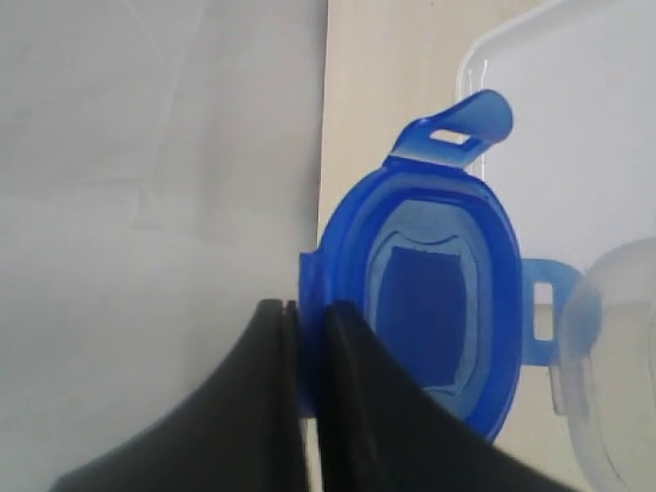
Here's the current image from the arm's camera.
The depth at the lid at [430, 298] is 6.7 in.
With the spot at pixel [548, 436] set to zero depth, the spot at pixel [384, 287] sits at -7.9 in.
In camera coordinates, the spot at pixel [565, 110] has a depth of 14.4 in.
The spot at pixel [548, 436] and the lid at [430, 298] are 9.3 in apart.
